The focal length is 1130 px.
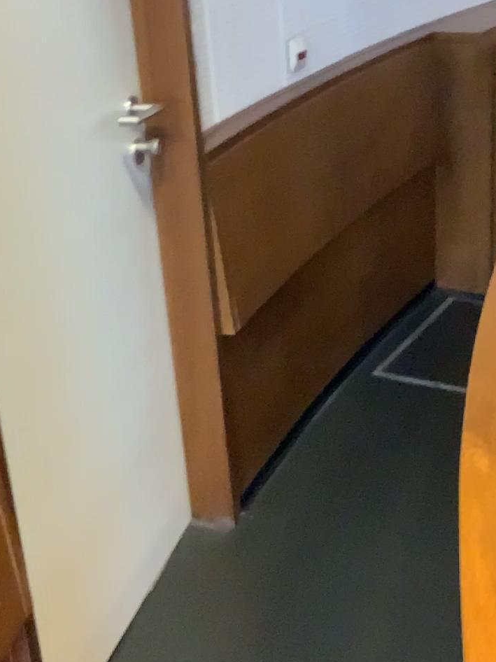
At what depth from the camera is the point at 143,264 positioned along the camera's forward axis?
2.33 m

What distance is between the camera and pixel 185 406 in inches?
100

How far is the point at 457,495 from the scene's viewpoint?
1301mm

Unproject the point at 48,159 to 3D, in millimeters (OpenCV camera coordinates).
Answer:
(-337, -291, 1930)

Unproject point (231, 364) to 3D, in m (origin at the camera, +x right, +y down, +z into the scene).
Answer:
(-0.04, 0.08, 2.63)

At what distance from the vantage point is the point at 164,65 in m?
2.19

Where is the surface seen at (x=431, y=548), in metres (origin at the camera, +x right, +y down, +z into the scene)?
(0.41, 0.48, 2.50)

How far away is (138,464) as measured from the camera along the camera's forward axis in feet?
7.74

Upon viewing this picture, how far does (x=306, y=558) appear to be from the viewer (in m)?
2.49

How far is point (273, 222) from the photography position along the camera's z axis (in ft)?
8.94

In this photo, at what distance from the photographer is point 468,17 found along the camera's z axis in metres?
3.87

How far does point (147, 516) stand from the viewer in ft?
7.99
